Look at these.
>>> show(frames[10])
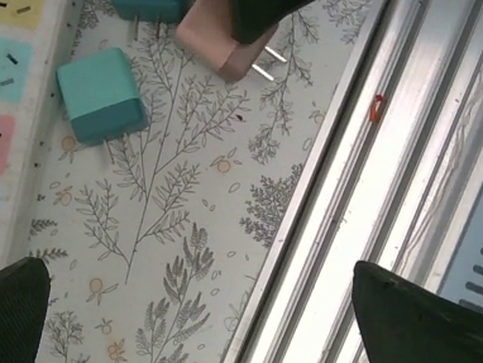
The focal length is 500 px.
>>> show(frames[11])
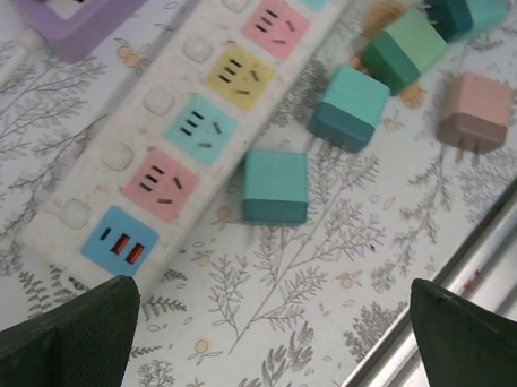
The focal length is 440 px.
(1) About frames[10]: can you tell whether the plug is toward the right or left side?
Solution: Left.
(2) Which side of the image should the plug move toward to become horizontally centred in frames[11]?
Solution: Left.
